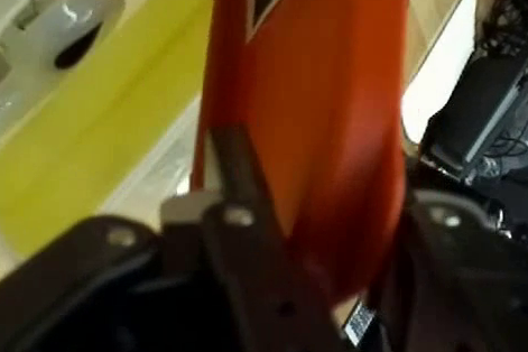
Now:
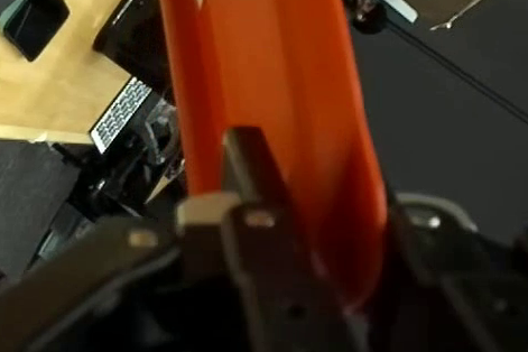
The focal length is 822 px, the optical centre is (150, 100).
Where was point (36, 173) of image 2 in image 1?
hidden
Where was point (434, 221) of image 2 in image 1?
on the gripper
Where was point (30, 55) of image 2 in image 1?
hidden
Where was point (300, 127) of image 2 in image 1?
moved
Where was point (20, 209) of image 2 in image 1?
out of view
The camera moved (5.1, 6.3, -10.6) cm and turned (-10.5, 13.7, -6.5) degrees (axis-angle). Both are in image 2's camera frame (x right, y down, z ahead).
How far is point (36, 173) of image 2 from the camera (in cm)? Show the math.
In image 1: hidden, so can't triangulate
Depth by eye ≈ 485.3 cm
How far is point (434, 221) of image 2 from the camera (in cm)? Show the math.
In image 1: it moves with the camera, so can't triangulate
Depth by eye ≈ 12.7 cm
